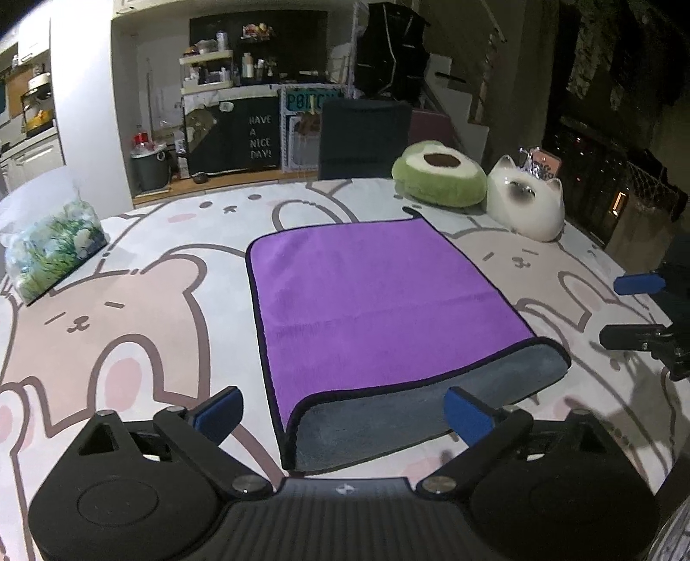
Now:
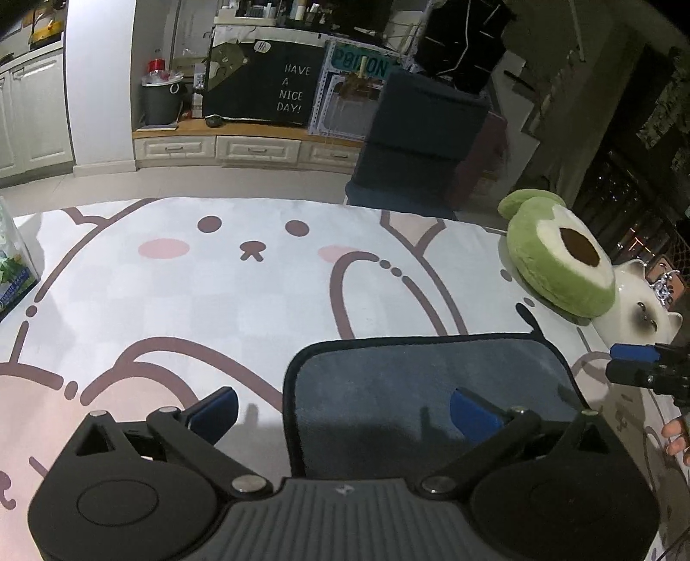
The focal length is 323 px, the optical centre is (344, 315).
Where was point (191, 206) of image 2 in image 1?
[194, 200]
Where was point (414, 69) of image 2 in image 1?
[356, 94]
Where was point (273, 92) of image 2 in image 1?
[245, 144]
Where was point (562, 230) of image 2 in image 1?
[426, 155]
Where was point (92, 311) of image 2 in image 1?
[145, 245]
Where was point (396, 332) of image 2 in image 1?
[308, 224]
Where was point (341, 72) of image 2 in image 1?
[296, 113]
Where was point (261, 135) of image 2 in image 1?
[243, 182]
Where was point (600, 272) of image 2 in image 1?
[460, 169]
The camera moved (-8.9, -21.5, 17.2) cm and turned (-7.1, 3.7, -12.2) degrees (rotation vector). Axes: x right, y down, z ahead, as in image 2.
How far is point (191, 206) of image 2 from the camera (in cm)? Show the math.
Match in image 1: (194, 200)
Lens distortion: too large to triangulate
Depth ≈ 29.8 cm
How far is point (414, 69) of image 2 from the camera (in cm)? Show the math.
Match in image 1: (356, 94)
Lens distortion: too large to triangulate
Depth ≈ 130.8 cm
